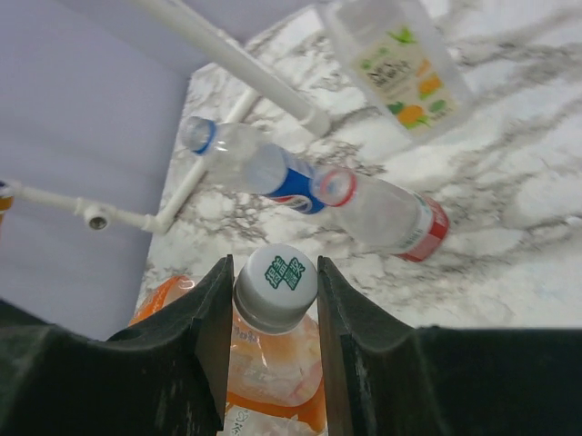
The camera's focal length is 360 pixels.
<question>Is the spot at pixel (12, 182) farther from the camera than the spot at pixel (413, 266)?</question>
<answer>Yep.</answer>
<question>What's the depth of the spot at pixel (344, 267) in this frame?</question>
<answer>43.5 cm.</answer>
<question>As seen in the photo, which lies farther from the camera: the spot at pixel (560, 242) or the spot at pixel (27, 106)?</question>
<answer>The spot at pixel (27, 106).</answer>
